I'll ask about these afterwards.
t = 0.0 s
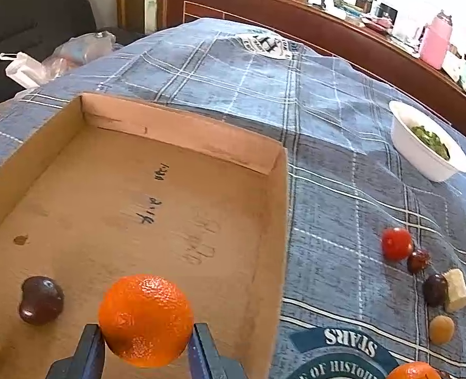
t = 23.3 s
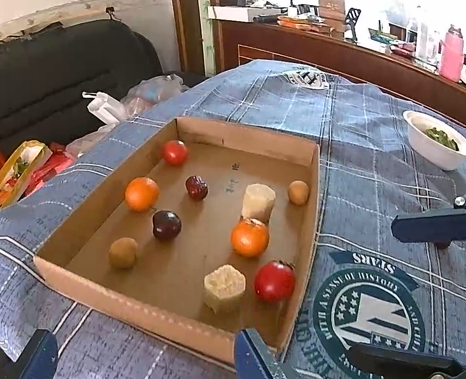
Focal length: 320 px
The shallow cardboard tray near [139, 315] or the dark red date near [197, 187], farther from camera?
The dark red date

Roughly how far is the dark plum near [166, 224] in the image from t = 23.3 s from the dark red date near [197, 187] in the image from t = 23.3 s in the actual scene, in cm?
7.0 cm

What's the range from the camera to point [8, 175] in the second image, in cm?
83.1 cm

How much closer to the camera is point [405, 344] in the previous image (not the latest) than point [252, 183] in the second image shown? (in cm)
16.8 cm

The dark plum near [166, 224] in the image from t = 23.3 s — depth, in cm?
28.3 cm

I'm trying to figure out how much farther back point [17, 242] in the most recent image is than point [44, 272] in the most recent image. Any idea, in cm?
3.4 cm

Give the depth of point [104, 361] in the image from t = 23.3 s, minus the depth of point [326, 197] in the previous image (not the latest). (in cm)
-12.2 cm

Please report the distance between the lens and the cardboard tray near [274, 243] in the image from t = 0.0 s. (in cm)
22.1 cm

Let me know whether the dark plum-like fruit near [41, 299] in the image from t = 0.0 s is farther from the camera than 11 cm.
Yes

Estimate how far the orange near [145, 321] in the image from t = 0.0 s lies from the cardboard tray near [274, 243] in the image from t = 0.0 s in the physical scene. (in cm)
13.9 cm

